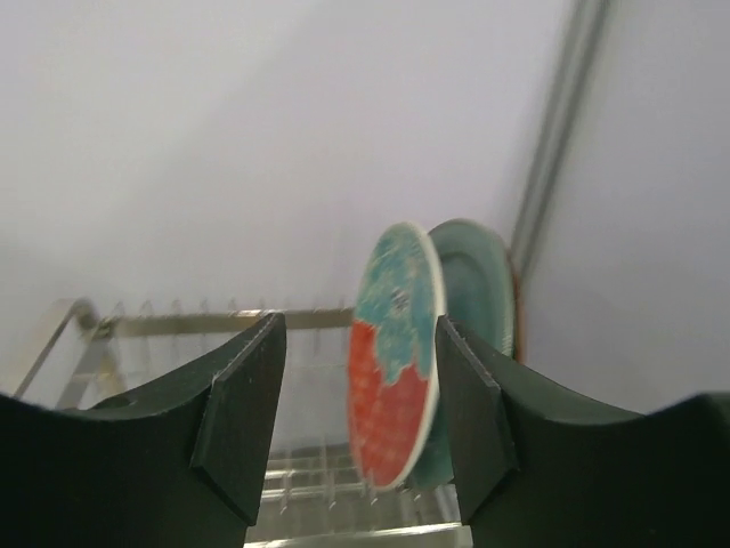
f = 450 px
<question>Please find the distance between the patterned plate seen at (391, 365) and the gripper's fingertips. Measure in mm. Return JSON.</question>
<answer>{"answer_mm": 248}</answer>
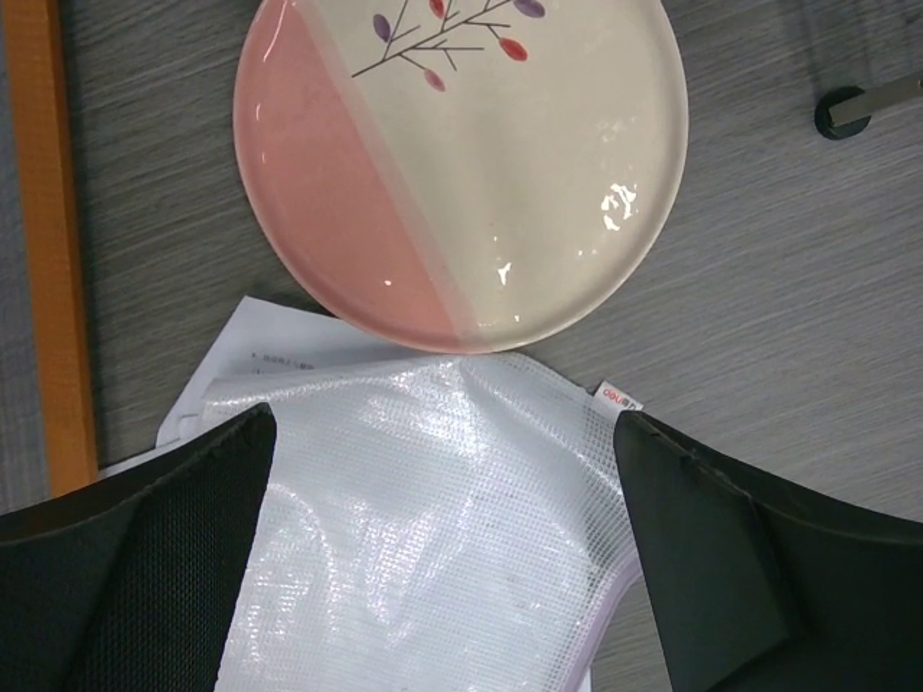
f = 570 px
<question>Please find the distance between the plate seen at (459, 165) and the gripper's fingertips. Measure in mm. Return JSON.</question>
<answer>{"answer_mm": 162}</answer>
